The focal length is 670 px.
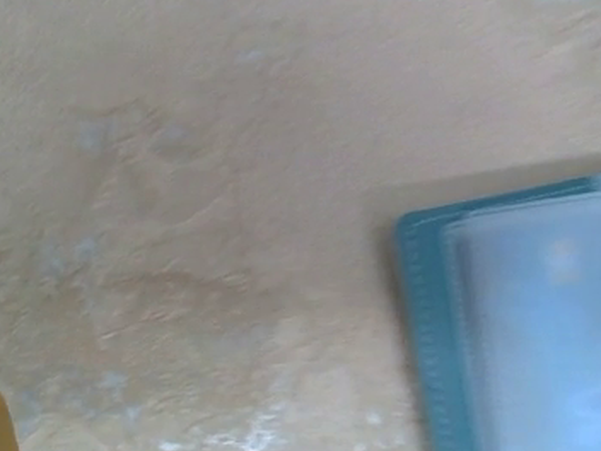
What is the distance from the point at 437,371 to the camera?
0.169 metres

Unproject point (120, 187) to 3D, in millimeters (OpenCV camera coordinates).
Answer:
(-44, -10, 167)

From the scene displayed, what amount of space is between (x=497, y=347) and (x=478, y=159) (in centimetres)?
5.0

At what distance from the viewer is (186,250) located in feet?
0.552

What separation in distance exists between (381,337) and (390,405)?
0.017 m

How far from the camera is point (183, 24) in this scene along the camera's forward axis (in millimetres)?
169

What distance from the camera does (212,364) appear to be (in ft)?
0.553

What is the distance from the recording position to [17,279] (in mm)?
163

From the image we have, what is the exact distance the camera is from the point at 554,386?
17.0 centimetres

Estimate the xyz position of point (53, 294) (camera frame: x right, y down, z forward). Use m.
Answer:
(-0.059, 0.016, 0.164)

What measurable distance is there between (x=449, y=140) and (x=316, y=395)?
75 mm

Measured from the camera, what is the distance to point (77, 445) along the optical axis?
0.538 feet

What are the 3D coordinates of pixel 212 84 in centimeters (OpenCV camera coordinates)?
(-2.3, -3.6, 17.0)

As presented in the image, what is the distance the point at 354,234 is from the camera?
17.4cm

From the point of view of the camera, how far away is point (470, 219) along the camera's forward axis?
0.552 ft

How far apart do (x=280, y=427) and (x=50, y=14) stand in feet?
0.388

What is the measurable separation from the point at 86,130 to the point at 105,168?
1.0cm

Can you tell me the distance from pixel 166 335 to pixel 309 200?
0.160ft
